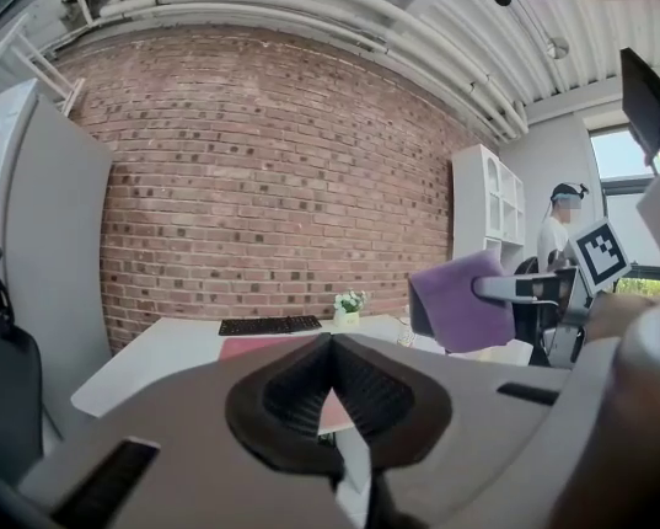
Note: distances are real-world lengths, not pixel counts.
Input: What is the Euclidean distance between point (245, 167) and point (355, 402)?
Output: 93.6cm.
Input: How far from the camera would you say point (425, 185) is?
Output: 115.8cm.
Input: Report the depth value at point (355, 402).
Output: 8.8cm.
